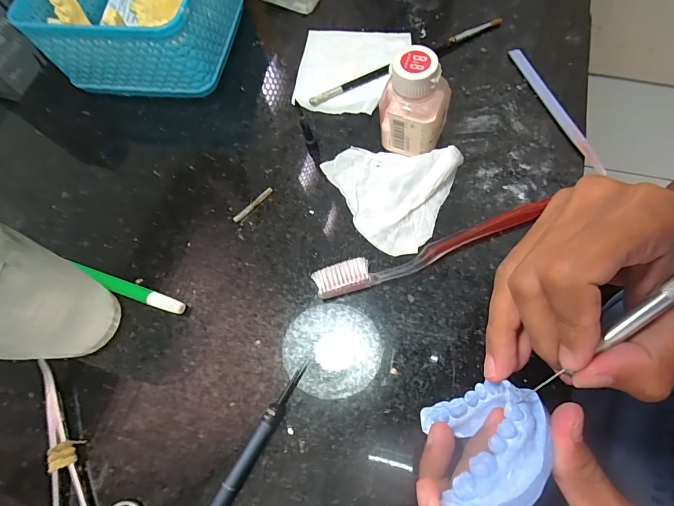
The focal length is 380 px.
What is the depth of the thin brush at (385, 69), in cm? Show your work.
Edges: (310, 105), (502, 21)
Physical size across the view ≈ 17.9 cm
Size in the image = √((502 − 310)² + (105 − 21)²) = 210 px
Distance from the camera = focal length × physical size / size in the image = 380 × 17.9 / 210 = 32.4 cm
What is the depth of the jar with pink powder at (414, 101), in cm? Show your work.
Edges: (427, 47), (402, 154)
Physical size across the view ≈ 7.6 cm
Size in the image = √((427 − 402)² + (154 − 47)²) = 110 px
Distance from the camera = focal length × physical size / size in the image = 380 × 7.6 / 110 = 26.3 cm
